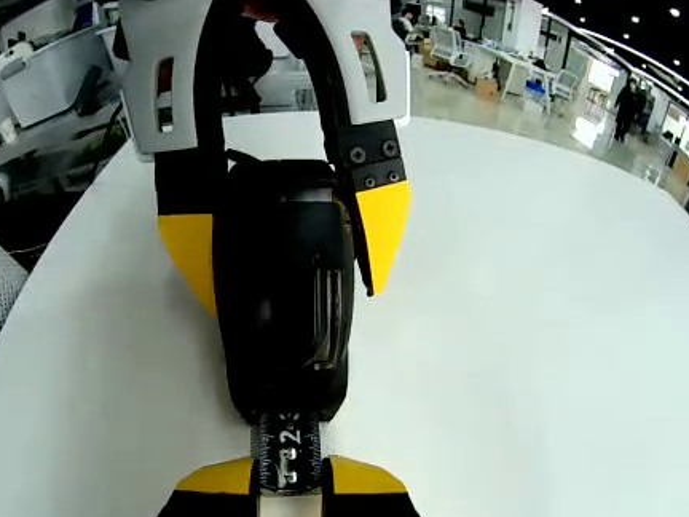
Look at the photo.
How far is the spot at pixel x=188, y=107 away from the spot at pixel x=356, y=490, in centimeters? It comes to 12.6 centimetres.
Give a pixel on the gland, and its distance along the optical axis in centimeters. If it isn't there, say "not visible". not visible
Report the point-to-point distance between the spot at pixel x=506, y=83 and the blade located at x=291, y=447. Give it in centimeters. If it isn't there, say "not visible". roughly 455.2 centimetres
